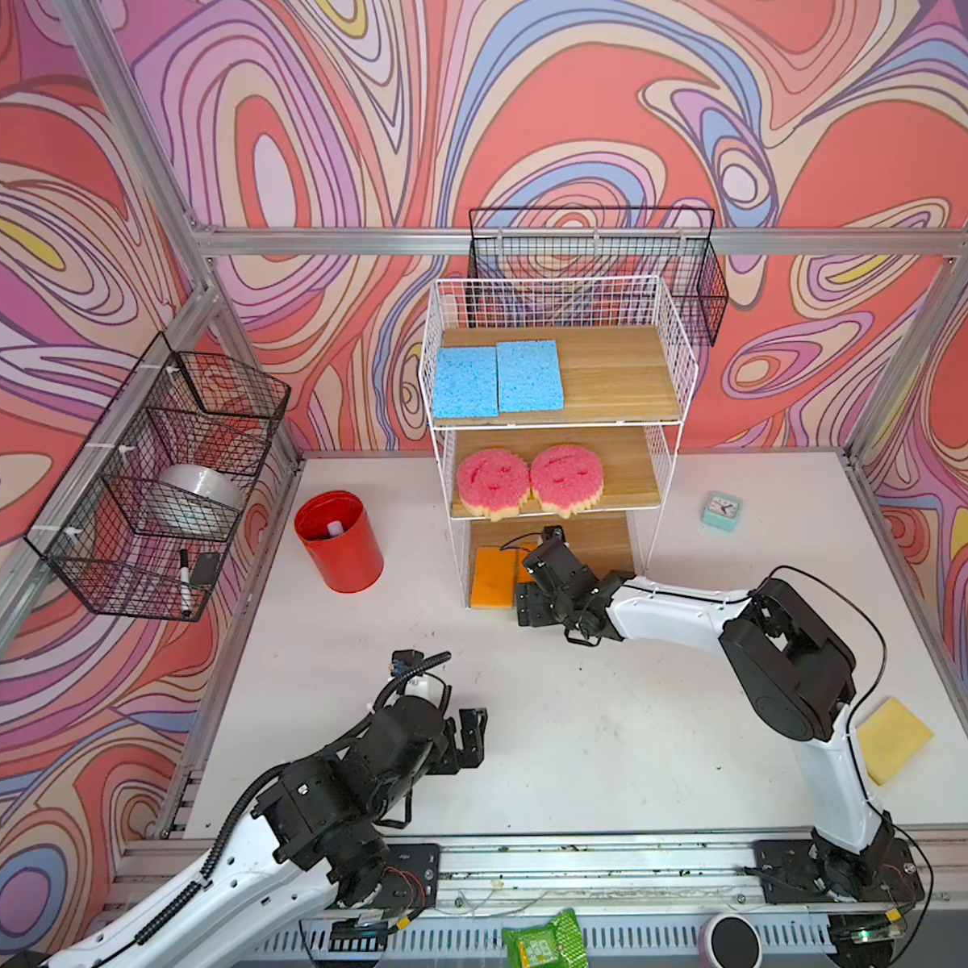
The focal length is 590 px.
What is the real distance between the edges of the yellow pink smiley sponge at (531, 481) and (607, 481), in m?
0.10
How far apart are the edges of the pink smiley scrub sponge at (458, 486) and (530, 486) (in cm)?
9.7
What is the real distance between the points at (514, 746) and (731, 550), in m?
0.53
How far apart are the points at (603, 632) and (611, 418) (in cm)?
26.4
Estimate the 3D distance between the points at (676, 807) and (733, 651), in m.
0.38
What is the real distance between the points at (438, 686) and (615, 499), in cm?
34.2
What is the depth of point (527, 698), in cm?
90.4
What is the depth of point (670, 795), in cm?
81.3
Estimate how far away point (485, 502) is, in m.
0.78
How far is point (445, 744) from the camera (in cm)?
59.4
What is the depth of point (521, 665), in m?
0.93
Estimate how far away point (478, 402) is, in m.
0.69
